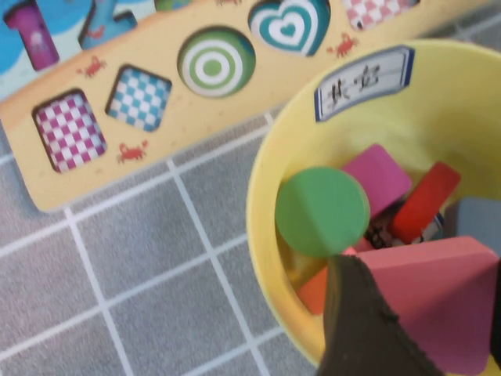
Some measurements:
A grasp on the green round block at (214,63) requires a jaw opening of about 1.3 inches.
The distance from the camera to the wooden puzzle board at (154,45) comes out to 8.4 inches.
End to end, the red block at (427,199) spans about 1.3 inches.
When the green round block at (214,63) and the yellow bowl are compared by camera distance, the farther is the green round block.
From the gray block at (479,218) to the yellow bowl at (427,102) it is 2.0 inches.
